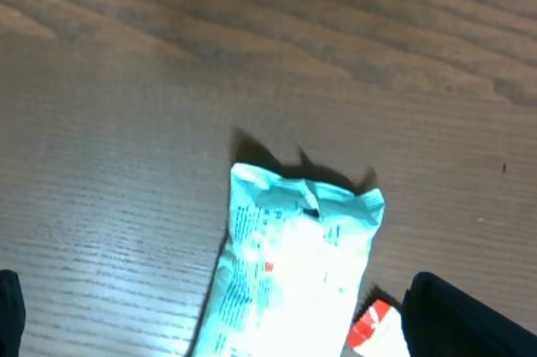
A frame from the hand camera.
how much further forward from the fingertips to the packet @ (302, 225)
Roughly 0.117 metres ahead of the tips.
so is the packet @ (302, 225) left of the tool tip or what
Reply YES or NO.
NO
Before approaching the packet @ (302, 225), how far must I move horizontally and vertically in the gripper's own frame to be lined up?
You'd move 0.047 metres right and 0.070 metres down.
